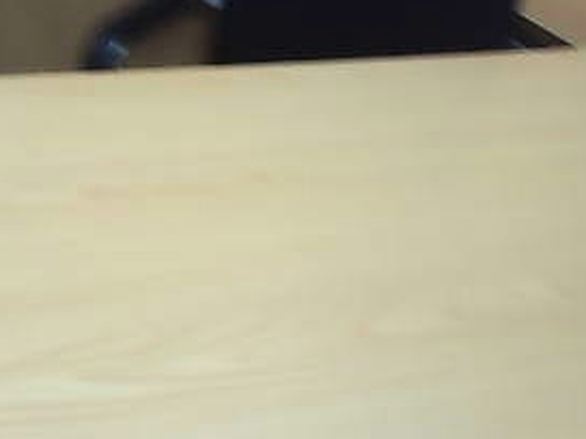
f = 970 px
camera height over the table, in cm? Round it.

The camera is 37cm above the table.

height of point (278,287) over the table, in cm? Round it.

Measured up from the table, point (278,287) is at 0cm.

